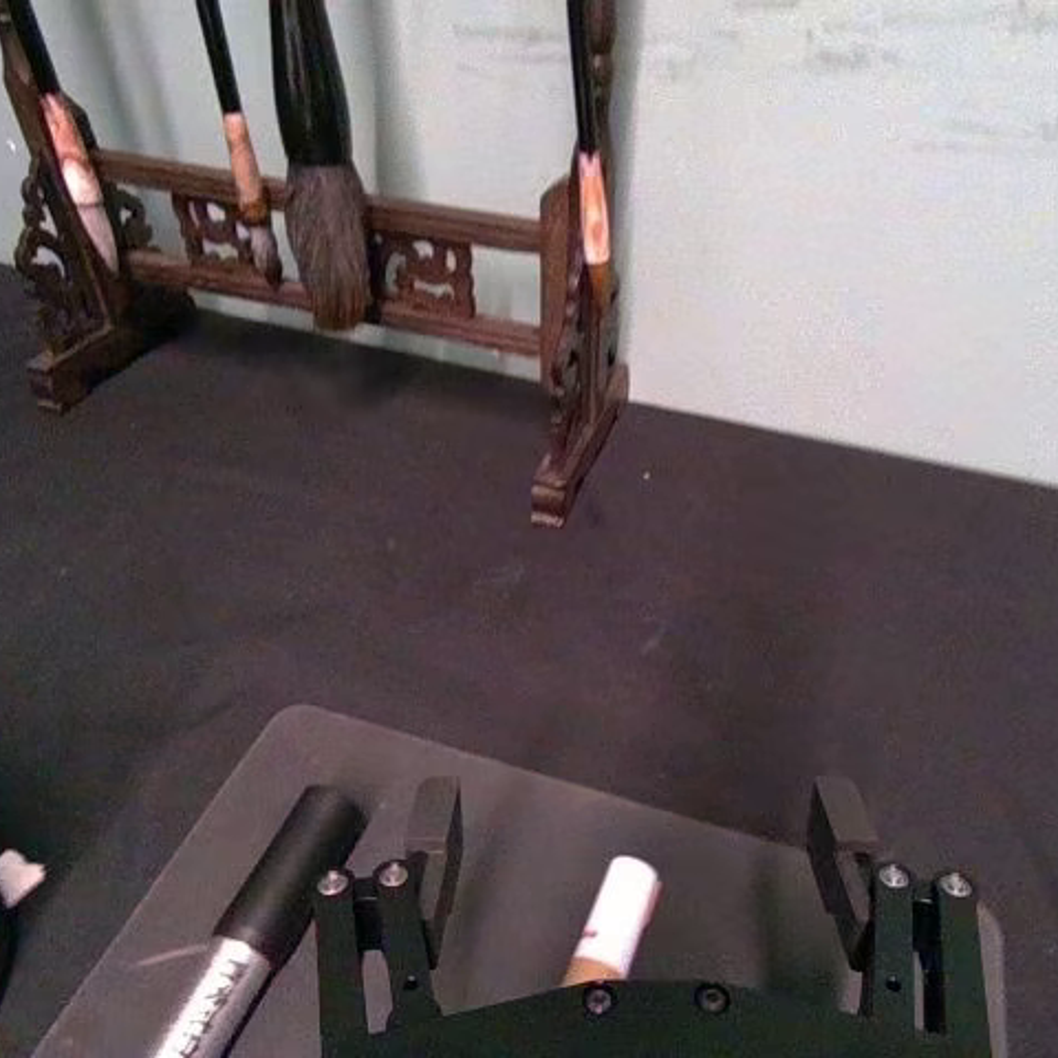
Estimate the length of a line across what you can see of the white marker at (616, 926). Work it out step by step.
Real size ≈ 1.4 cm
Opposite edges: (590, 916), (639, 936)
Apparent size = √((639 - 590)² + (936 - 916)²) = 53 px
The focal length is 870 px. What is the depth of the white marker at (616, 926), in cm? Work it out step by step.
Distance from the camera = focal length · real size / apparent size = 870 · 1.4 / 53 = 23.0 cm
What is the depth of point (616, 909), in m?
0.22
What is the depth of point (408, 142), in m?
0.38
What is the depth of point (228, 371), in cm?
43.9
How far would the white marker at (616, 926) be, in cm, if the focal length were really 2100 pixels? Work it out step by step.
Distance from the camera = focal length · real size / apparent size = 2100 · 1.4 / 53 = 55.5 cm
